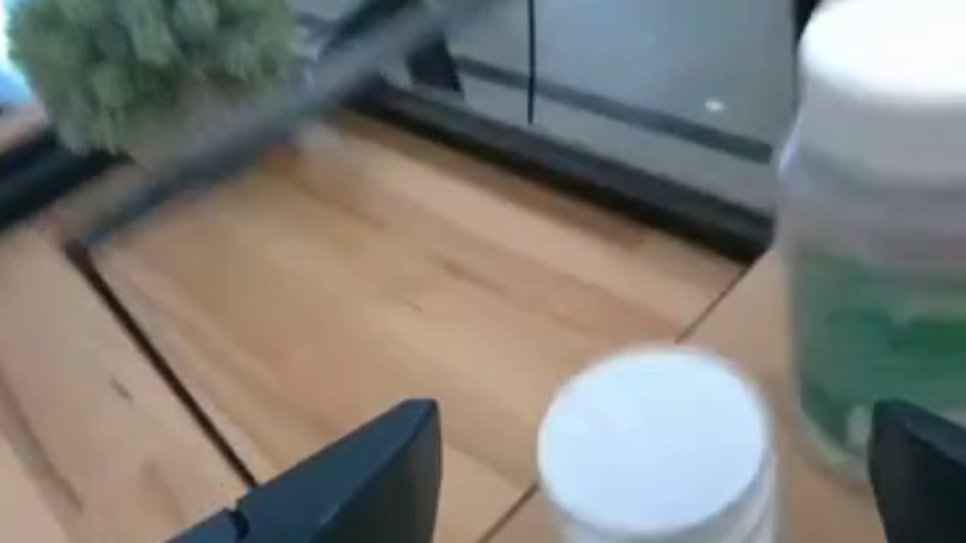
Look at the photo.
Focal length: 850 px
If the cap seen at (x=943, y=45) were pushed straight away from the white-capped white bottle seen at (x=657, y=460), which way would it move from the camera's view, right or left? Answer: right
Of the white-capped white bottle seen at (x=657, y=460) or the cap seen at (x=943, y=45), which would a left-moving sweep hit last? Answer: the white-capped white bottle
